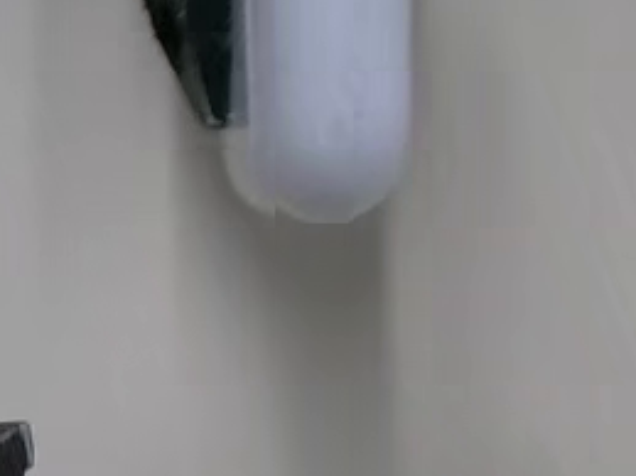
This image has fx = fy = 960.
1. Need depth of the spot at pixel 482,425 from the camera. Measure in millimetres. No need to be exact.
From the lens, the spot at pixel 482,425 is about 206 millimetres away.
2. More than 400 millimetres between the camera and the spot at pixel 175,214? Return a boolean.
false
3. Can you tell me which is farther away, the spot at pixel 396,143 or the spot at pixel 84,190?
Looking at the spot at pixel 396,143 and the spot at pixel 84,190, the one further back is the spot at pixel 84,190.
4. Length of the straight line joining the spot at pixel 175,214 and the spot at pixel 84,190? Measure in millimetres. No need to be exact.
Straight-line distance, the spot at pixel 175,214 to the spot at pixel 84,190: 21 millimetres.
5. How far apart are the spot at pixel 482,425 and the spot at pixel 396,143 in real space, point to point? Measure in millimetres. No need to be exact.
Taking depth into account, the spot at pixel 482,425 and the spot at pixel 396,143 are 96 millimetres apart.
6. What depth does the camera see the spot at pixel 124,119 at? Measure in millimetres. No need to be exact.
Seen from the camera, the spot at pixel 124,119 lies at a depth of 221 millimetres.
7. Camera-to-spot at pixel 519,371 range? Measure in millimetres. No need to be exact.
The depth of the spot at pixel 519,371 is 211 millimetres.
